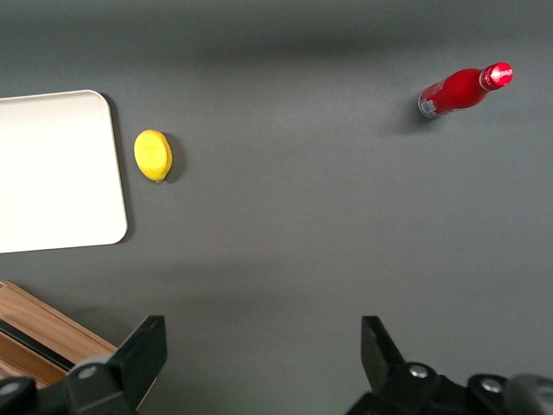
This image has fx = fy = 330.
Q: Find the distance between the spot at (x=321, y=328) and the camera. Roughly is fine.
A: ~62 centimeters.
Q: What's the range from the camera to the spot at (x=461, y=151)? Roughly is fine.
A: ~58 centimeters.
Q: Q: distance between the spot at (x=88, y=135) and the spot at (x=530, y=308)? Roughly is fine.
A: ~86 centimeters.
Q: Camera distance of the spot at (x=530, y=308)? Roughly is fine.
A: ~61 centimeters.
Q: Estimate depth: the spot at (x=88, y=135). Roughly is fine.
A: ~58 centimeters.
